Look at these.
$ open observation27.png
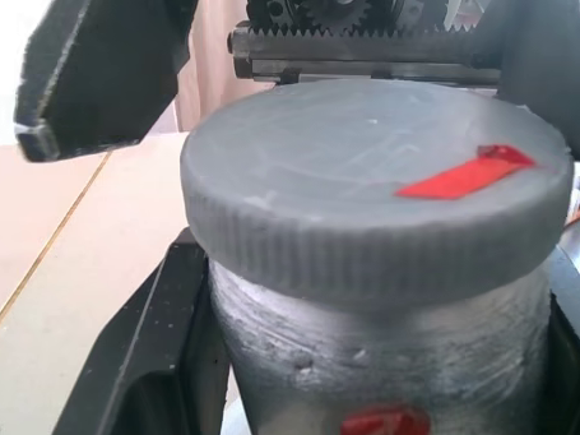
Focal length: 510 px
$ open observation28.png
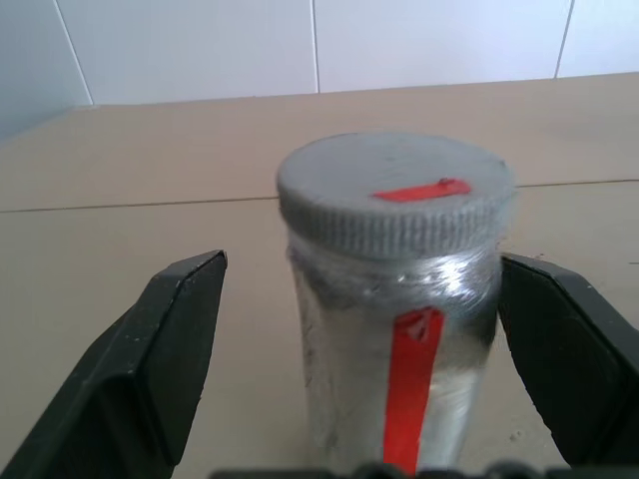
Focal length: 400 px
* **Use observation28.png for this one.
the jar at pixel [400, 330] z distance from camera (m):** 0.070
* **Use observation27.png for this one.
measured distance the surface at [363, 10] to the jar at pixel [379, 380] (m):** 0.084
